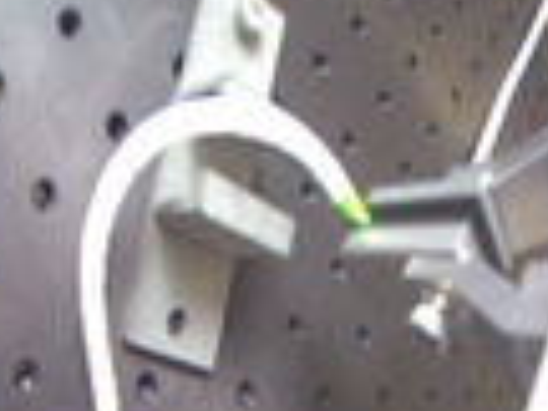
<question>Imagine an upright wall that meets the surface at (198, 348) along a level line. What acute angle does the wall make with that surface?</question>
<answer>approximately 88 deg</answer>
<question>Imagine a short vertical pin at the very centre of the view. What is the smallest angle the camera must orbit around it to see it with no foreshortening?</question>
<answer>approximately 51 deg</answer>
